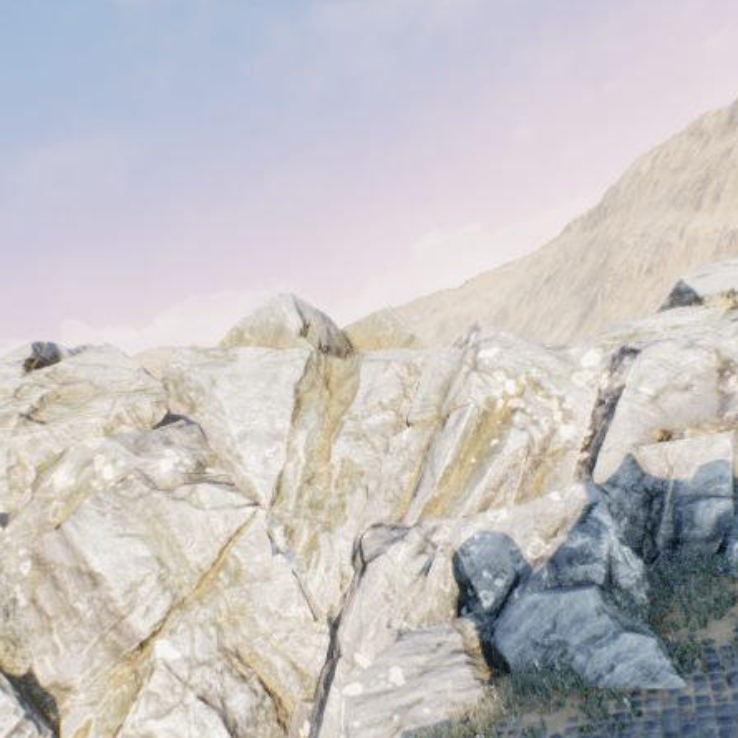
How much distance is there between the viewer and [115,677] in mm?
17254

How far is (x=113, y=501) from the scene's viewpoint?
63.5 feet

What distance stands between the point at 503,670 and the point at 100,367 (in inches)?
934

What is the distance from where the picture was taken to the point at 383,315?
94.5ft

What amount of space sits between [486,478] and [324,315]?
14.9m

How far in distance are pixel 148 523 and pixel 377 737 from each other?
12.9 metres

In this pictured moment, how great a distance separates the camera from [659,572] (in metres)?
11.6

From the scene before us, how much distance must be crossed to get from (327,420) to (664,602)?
14.2 metres

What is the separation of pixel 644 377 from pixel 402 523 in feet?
28.4

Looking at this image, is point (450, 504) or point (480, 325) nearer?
point (450, 504)

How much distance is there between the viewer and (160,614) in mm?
17375

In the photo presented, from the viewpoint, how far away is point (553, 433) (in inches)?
619

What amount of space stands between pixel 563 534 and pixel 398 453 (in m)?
7.39

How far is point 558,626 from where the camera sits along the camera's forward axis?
10.2 metres

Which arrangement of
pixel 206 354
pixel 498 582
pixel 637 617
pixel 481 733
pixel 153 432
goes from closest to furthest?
1. pixel 481 733
2. pixel 637 617
3. pixel 498 582
4. pixel 153 432
5. pixel 206 354

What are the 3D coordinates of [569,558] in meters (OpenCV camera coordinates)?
(4.69, 4.43, 11.77)

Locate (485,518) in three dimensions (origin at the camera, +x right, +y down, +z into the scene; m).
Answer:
(3.20, 4.13, 14.06)

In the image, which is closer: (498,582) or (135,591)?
(498,582)

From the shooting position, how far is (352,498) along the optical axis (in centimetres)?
1894

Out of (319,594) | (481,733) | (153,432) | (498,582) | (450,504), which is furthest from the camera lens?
(153,432)

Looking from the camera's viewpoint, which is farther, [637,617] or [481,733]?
[637,617]

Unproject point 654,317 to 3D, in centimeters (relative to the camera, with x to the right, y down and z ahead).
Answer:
(1390, -241, 2547)

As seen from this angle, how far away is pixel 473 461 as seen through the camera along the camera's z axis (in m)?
16.1
